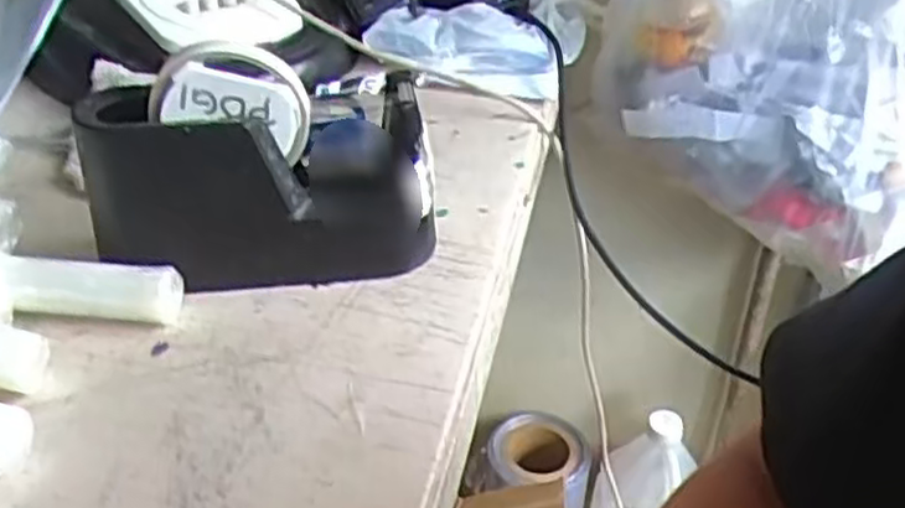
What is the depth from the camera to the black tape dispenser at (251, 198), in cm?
50.5
